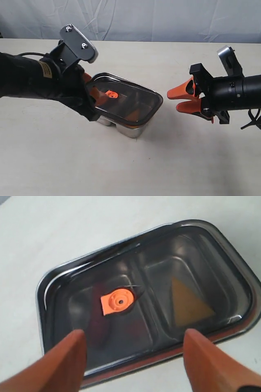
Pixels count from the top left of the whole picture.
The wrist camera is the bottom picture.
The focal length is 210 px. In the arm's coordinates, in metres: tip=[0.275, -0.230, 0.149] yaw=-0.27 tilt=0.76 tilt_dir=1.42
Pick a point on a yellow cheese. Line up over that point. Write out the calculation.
Yellow cheese: pixel (188, 304)
Going straight down, the gripper lands at: (147, 364)
Offset right in the image: about 0.058 m
Offset up in the image: about 0.076 m
Image right, in the arm's axes = (cos(yaw), sin(yaw)) = (cos(-0.27), sin(-0.27)) = (0.964, -0.267)
Image up, in the arm's axes = (-sin(yaw), cos(yaw)) = (0.267, 0.964)
Move = offset right * image right + offset up * image up = 0.058 * (0.964, -0.267) + 0.076 * (0.267, 0.964) = (0.076, 0.058) m
Goal = tip + move = (0.275, -0.230) + (0.076, 0.058) = (0.351, -0.172) m
Distance to move = sqrt(0.076^2 + 0.058^2) = 0.096 m
Lined up before moving (within 0.02 m)? 0.096 >= 0.02, so no
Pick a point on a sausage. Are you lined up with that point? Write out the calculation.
Sausage: pixel (99, 325)
Going straight down, the gripper lands at: (147, 364)
Offset right in the image: about -0.066 m
Offset up in the image: about 0.051 m
Image right, in the arm's axes = (cos(yaw), sin(yaw)) = (cos(-0.27), sin(-0.27)) = (0.964, -0.267)
Image up, in the arm's axes = (-sin(yaw), cos(yaw)) = (0.267, 0.964)
Move = offset right * image right + offset up * image up = -0.066 * (0.964, -0.267) + 0.051 * (0.267, 0.964) = (-0.050, 0.067) m
Goal = tip + move = (0.275, -0.230) + (-0.050, 0.067) = (0.225, -0.163) m
Distance to move = sqrt((-0.050)^2 + 0.067^2) = 0.084 m
Lined up (within 0.02 m)? 0.084 >= 0.02, so no
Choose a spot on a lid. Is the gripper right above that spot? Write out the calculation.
Lid: pixel (150, 269)
Going straight down, the gripper lands at: (147, 364)
Offset right in the image: about 0.007 m
Offset up in the image: about 0.135 m
Image right, in the arm's axes = (cos(yaw), sin(yaw)) = (cos(-0.27), sin(-0.27)) = (0.964, -0.267)
Image up, in the arm's axes = (-sin(yaw), cos(yaw)) = (0.267, 0.964)
Move = offset right * image right + offset up * image up = 0.007 * (0.964, -0.267) + 0.135 * (0.267, 0.964) = (0.043, 0.128) m
Goal = tip + move = (0.275, -0.230) + (0.043, 0.128) = (0.318, -0.102) m
Distance to move = sqrt(0.043^2 + 0.128^2) = 0.135 m
Lined up (within 0.02 m)? 0.135 >= 0.02, so no
